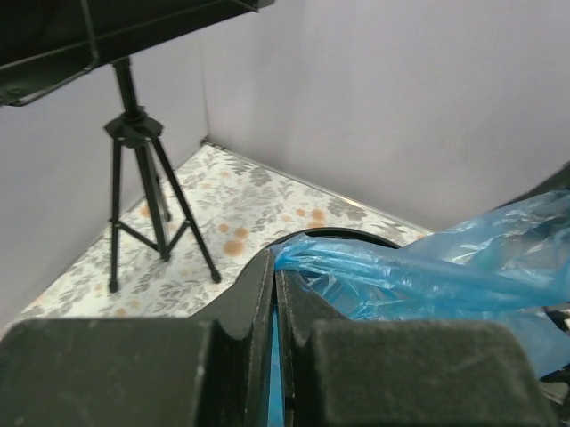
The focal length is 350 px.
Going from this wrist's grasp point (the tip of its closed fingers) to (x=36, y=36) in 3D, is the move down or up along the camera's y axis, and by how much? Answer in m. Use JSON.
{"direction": "up", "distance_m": 0.152}

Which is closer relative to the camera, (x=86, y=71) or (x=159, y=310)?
(x=86, y=71)

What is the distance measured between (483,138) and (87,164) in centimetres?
71.0

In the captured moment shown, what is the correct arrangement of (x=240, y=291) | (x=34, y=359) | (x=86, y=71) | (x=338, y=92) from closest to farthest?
(x=34, y=359)
(x=240, y=291)
(x=86, y=71)
(x=338, y=92)

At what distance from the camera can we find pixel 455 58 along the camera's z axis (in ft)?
1.844

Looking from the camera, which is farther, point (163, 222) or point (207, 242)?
point (207, 242)

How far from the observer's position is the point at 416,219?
0.813m

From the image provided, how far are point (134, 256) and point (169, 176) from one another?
0.259 m

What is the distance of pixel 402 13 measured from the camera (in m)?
0.556

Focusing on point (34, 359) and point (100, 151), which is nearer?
point (34, 359)

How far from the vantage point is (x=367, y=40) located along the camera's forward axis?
0.607 m

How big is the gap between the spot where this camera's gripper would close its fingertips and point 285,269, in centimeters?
3.3

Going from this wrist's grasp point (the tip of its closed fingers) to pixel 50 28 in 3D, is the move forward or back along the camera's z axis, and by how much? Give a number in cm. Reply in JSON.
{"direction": "forward", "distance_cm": 11.2}

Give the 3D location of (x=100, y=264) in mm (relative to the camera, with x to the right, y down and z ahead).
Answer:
(-331, 89, 647)

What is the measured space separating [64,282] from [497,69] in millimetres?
811

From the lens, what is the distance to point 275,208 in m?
0.778

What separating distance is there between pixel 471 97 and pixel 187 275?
592mm

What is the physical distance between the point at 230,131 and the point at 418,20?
49.7 cm

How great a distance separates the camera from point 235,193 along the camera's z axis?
800 millimetres

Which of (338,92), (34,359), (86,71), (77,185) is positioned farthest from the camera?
(338,92)

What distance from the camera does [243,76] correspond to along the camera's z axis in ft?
2.521

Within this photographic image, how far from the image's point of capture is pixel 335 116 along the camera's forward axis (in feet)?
2.408

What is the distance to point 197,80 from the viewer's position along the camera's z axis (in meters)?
0.808

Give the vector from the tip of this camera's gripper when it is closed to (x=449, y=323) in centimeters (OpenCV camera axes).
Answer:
(1.8, -0.7, -11.5)

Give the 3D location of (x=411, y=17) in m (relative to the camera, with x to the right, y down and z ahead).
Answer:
(0.214, -0.320, 0.553)

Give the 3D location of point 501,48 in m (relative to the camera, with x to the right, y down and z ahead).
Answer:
(0.341, -0.257, 0.526)

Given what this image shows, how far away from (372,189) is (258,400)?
78.9cm
